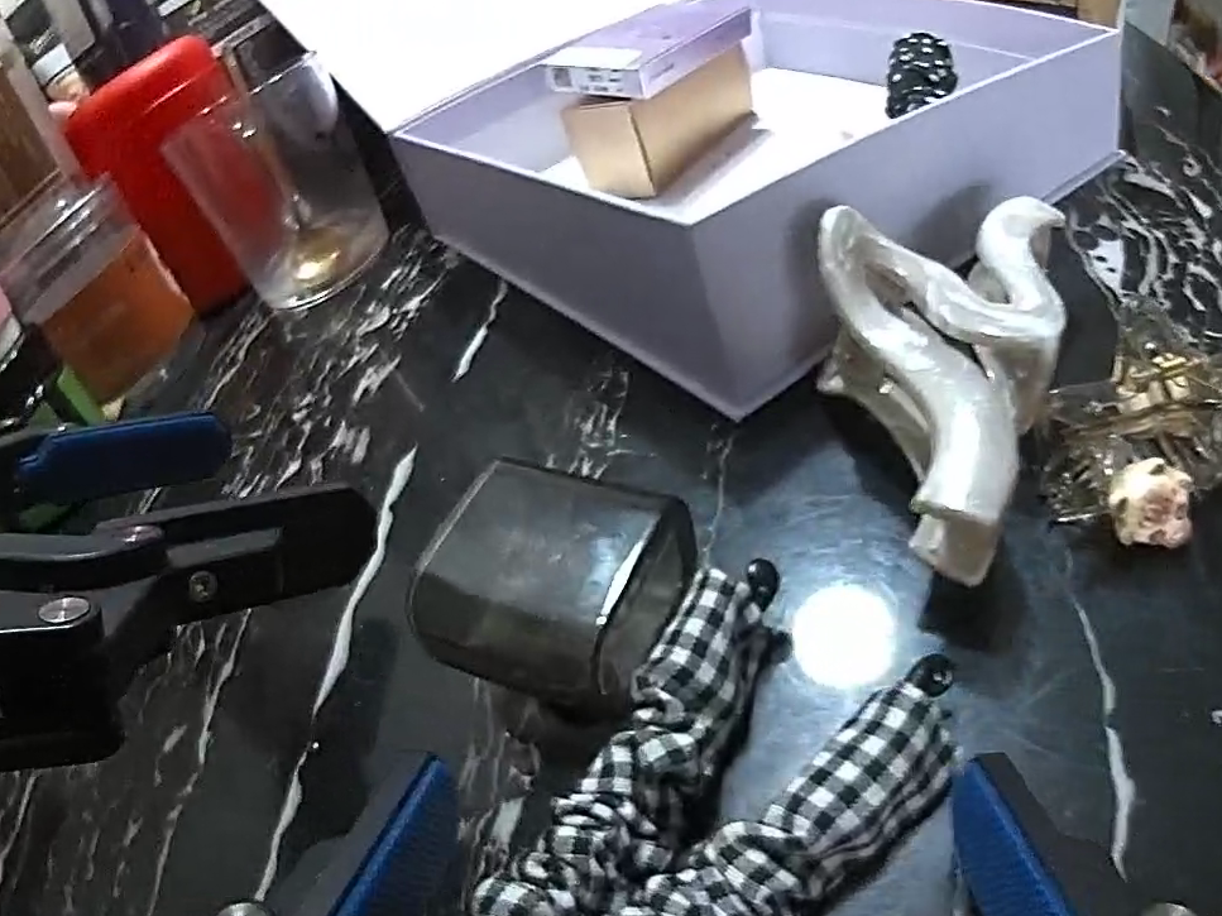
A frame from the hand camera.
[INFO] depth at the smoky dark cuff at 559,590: 0.14 m
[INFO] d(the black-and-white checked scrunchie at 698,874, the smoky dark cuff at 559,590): 0.05 m
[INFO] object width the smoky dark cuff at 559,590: 0.05 m
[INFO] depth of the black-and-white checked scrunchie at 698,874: 0.12 m
